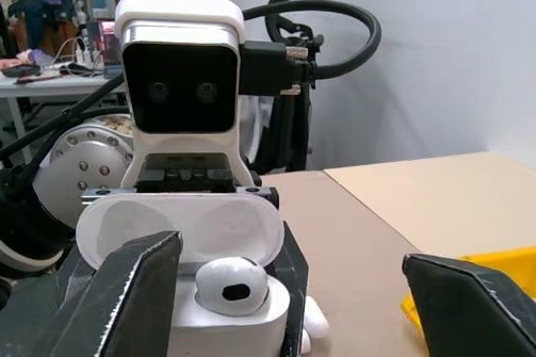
1. Would the earbud at (x=231, y=284) go between two walls 4 centimetres apart? Yes or no?
Yes.
